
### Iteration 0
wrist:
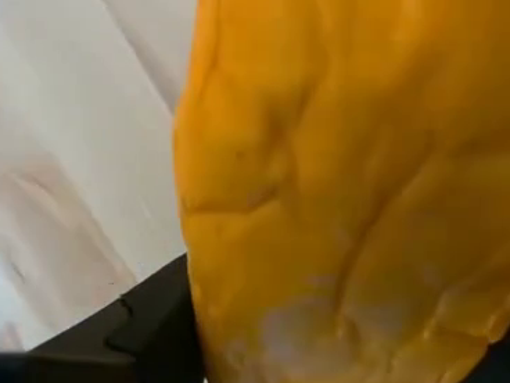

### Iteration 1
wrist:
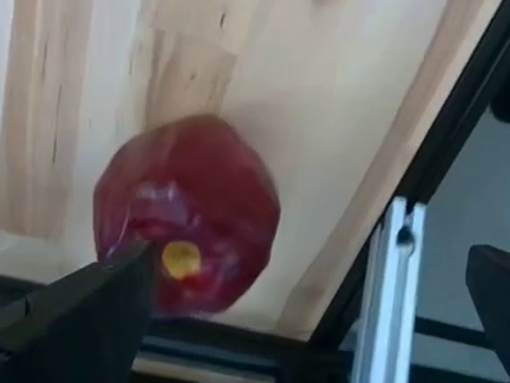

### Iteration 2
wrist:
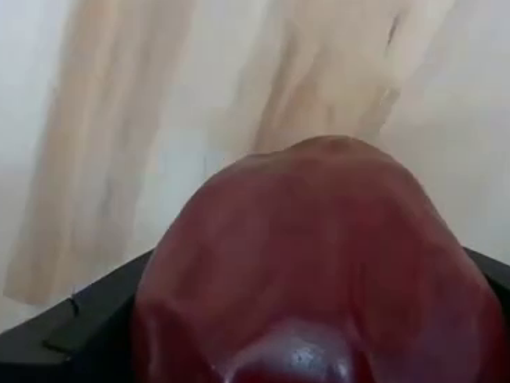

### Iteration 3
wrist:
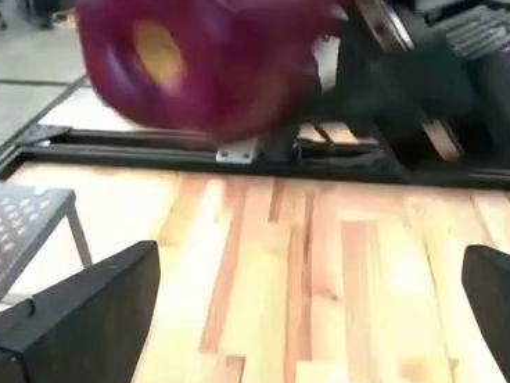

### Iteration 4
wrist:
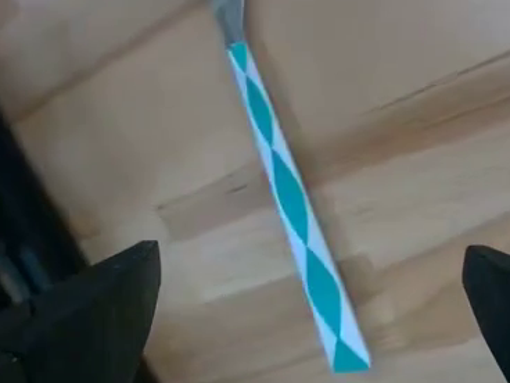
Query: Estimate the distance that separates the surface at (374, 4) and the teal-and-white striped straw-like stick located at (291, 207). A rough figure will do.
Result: 7 centimetres.
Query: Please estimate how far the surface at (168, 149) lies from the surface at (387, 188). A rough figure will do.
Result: 8 centimetres.
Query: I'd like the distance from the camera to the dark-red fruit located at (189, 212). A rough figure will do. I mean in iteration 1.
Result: 15 centimetres.
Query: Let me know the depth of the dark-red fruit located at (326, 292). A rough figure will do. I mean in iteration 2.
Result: 6 centimetres.
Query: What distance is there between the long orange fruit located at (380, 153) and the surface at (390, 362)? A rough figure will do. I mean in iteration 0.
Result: 3 centimetres.
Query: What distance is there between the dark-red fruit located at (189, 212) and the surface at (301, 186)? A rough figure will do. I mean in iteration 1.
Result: 9 centimetres.
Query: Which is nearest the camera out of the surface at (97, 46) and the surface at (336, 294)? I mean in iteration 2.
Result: The surface at (336, 294).
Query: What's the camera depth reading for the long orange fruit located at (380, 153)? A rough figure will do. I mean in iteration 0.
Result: 5 centimetres.
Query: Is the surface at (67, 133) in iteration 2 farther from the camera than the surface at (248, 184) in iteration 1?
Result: No.
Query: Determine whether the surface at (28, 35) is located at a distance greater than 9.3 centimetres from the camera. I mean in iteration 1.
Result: Yes.
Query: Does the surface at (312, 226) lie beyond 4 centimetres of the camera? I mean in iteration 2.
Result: Yes.
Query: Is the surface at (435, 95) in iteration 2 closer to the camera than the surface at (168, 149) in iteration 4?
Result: Yes.
